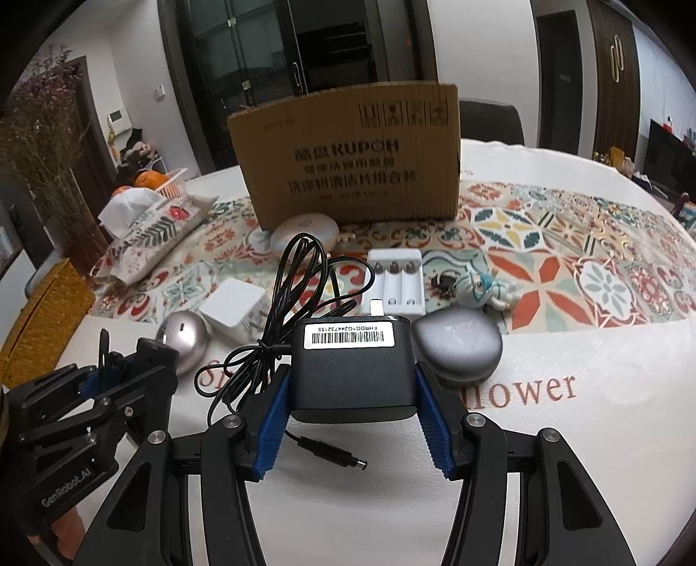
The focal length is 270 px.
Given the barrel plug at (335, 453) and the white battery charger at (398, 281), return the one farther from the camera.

the white battery charger

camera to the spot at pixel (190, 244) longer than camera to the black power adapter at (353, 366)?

yes

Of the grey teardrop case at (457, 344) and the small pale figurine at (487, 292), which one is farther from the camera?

the small pale figurine

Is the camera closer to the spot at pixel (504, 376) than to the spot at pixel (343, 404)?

no

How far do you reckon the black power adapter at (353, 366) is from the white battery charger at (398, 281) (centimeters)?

approximately 12.5 centimeters

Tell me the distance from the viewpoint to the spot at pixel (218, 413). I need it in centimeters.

approximately 15.7 centimeters

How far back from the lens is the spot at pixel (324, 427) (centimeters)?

approximately 14.6 centimeters

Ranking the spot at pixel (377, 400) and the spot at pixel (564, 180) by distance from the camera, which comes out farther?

the spot at pixel (564, 180)

